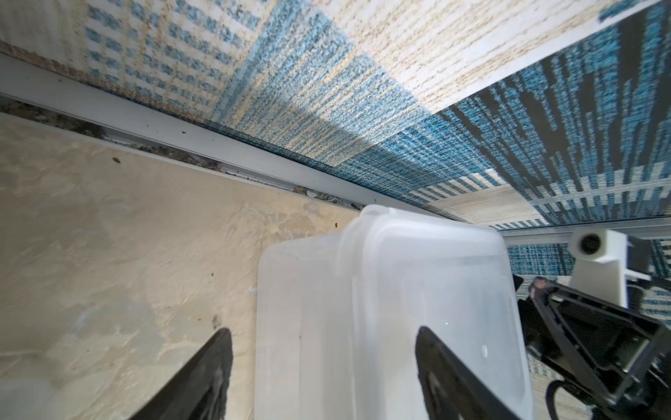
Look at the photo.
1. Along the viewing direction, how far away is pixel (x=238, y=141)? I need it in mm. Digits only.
214
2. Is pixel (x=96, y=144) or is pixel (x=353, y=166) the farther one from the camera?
pixel (x=353, y=166)
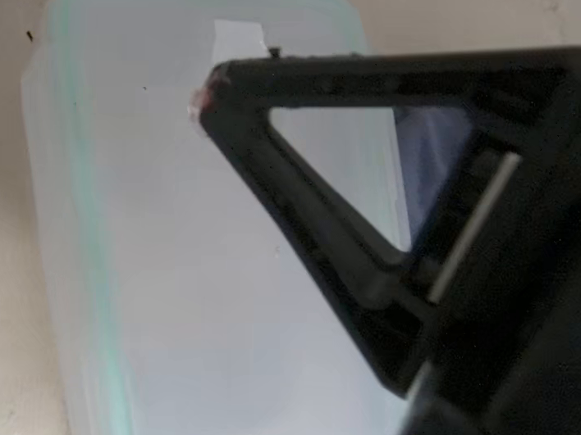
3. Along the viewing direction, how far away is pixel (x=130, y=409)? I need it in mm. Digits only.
158
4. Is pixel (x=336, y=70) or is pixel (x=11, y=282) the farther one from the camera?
pixel (x=11, y=282)
